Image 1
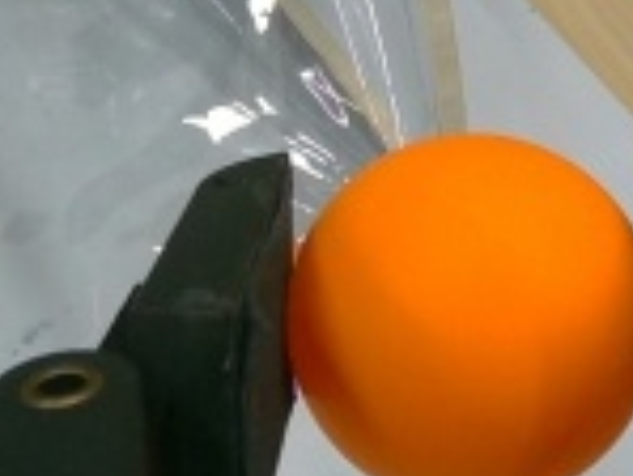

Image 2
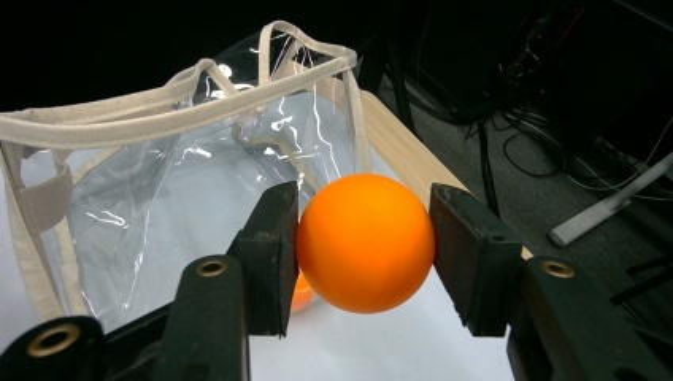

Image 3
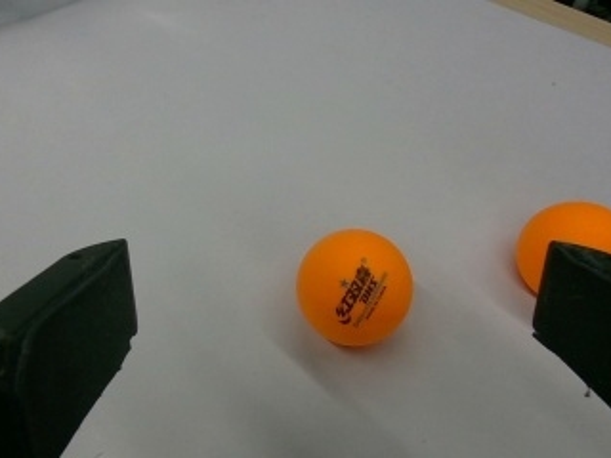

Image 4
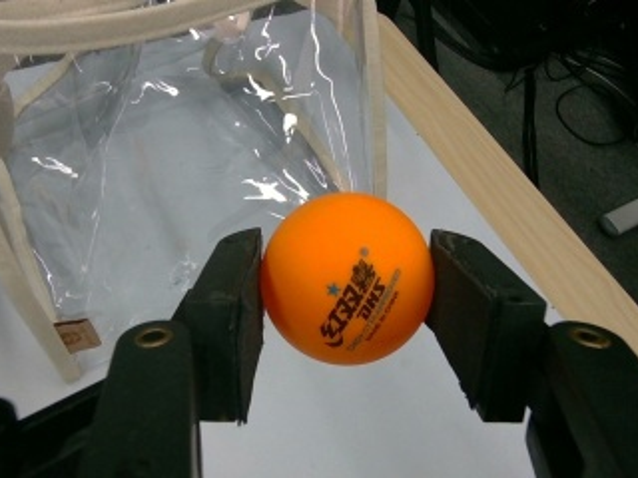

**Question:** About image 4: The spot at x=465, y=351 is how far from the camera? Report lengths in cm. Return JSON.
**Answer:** {"answer_cm": 8.0}

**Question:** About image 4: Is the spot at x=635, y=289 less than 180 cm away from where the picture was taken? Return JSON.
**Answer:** {"answer": true}

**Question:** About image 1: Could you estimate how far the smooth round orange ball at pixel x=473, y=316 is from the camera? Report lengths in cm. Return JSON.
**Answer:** {"answer_cm": 8.3}

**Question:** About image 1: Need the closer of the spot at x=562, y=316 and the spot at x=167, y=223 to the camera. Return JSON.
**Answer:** {"answer": "spot at x=562, y=316"}

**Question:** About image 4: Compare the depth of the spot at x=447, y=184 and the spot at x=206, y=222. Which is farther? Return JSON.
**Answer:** {"answer": "spot at x=447, y=184"}

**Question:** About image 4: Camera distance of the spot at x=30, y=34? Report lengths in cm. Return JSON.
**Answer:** {"answer_cm": 13.3}

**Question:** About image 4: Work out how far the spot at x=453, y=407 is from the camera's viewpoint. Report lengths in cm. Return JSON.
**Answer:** {"answer_cm": 31.1}

